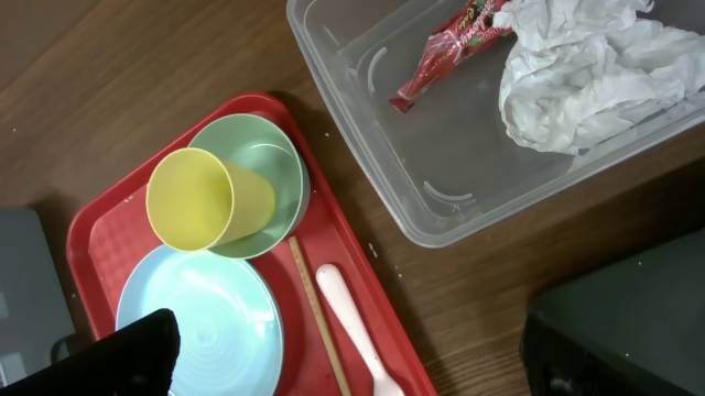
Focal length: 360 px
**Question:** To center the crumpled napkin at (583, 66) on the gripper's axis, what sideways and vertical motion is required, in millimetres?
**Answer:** Right: 164 mm, up: 51 mm.

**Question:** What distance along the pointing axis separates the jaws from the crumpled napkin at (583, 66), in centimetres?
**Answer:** About 19.5 cm.

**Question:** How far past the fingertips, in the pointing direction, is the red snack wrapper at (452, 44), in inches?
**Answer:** About 9.1 in.

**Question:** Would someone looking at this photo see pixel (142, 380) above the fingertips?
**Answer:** No.

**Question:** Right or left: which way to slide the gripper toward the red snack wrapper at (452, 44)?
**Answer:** Right.

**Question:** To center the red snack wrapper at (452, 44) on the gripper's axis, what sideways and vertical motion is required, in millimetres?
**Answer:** Right: 79 mm, up: 64 mm.

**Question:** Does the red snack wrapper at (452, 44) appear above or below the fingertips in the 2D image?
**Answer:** Above.

